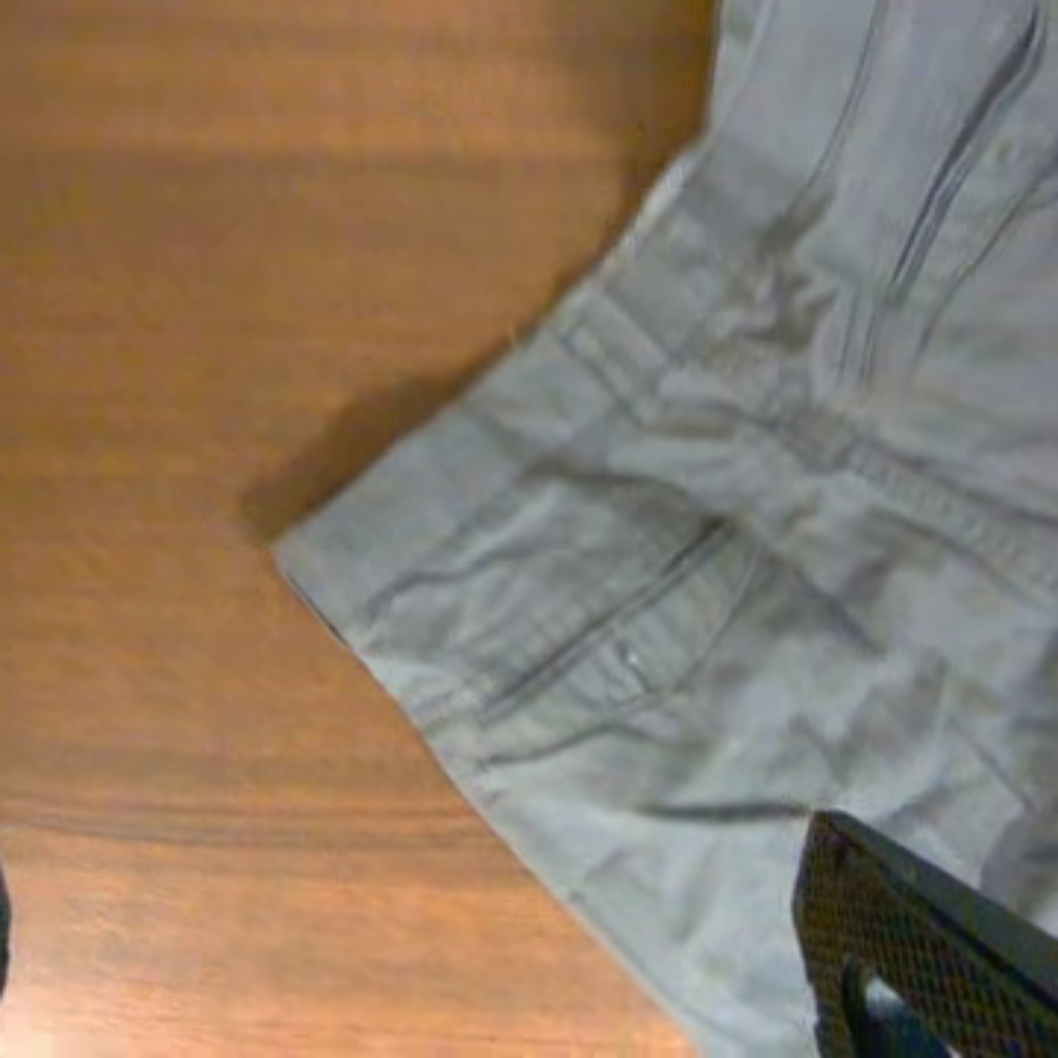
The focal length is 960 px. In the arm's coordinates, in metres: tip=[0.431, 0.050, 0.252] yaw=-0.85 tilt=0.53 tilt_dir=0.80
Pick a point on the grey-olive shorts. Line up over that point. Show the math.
Grey-olive shorts: pixel (859, 539)
Where the gripper would land: (437, 671)
Gap right in the image ≈ 0.156 m
Gap up in the image ≈ 0.050 m
Image right, in the arm's axes = (cos(yaw), sin(yaw)) = (cos(-0.85), sin(-0.85)) = (0.660, -0.751)
Image up, in the arm's axes = (-sin(yaw), cos(yaw)) = (0.751, 0.660)
Move = gap right * image right + gap up * image up = 0.156 * (0.660, -0.751) + 0.050 * (0.751, 0.660) = (0.141, -0.084) m
New position = tip + move = (0.431, 0.050) + (0.141, -0.084) = (0.572, -0.034) m
Distance to move = sqrt(0.141^2 + (-0.084)^2) = 0.164 m
Lined up before the move (within 0.02 m)? 0.164 >= 0.02, so no
